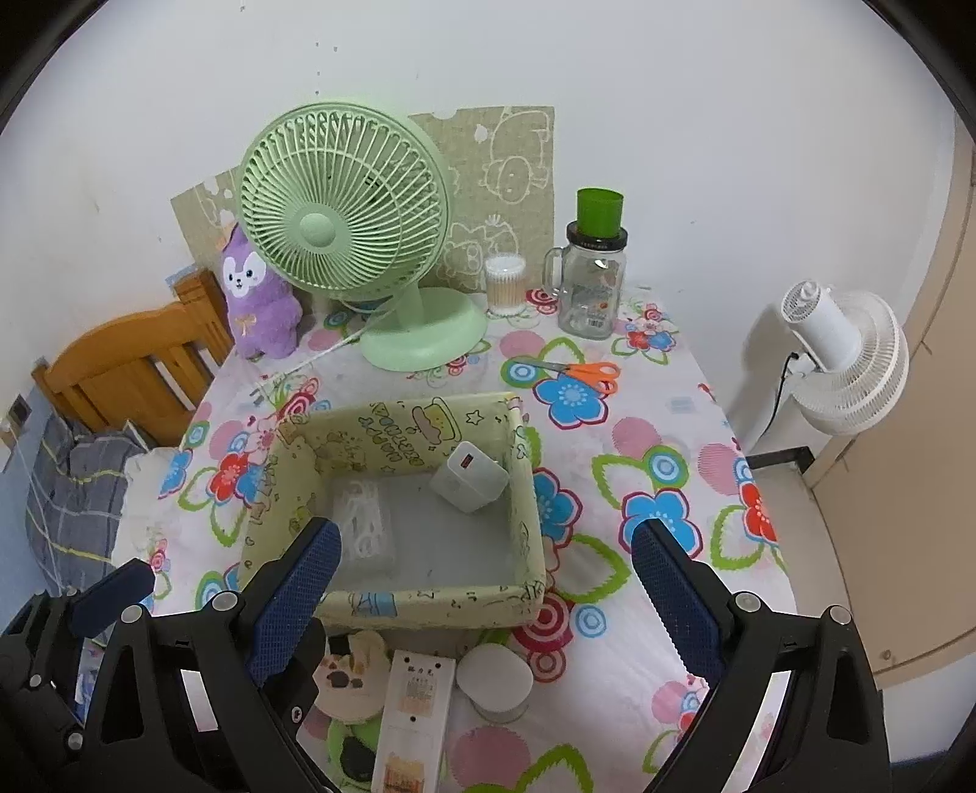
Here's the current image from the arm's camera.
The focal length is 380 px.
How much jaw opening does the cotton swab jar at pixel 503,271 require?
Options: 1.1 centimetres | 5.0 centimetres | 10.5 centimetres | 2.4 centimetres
5.0 centimetres
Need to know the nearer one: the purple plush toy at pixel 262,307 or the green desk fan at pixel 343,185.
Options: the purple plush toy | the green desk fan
the green desk fan
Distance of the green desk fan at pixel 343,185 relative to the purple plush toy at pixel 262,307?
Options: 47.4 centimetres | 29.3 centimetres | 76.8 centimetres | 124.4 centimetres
29.3 centimetres
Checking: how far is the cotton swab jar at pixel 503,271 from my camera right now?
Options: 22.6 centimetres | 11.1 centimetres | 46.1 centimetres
46.1 centimetres
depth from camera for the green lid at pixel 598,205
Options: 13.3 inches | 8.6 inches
13.3 inches
